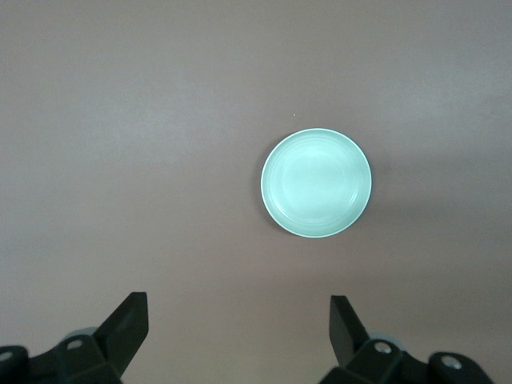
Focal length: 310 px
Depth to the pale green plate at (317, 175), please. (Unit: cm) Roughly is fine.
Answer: 53cm
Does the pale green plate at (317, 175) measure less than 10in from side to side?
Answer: Yes
